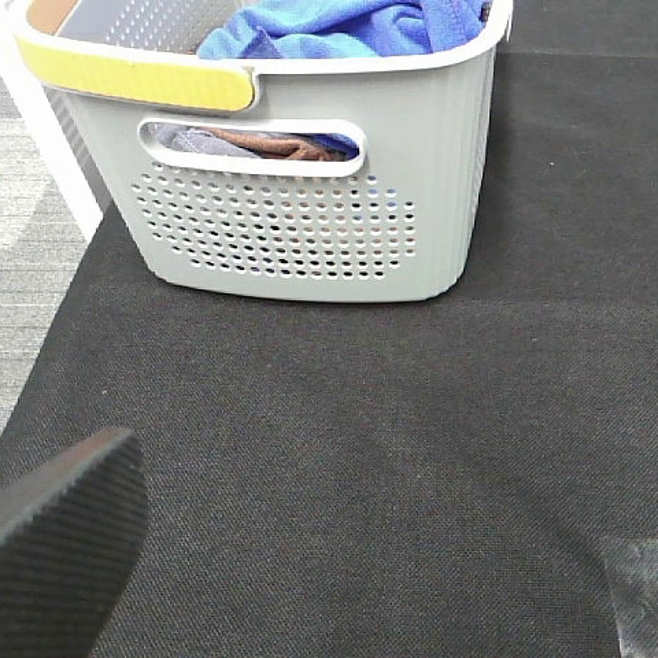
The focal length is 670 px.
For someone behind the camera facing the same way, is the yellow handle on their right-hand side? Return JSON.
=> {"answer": "no"}
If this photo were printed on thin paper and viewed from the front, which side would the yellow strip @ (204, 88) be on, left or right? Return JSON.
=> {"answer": "left"}
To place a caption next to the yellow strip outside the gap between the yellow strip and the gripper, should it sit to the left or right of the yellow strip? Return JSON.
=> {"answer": "left"}
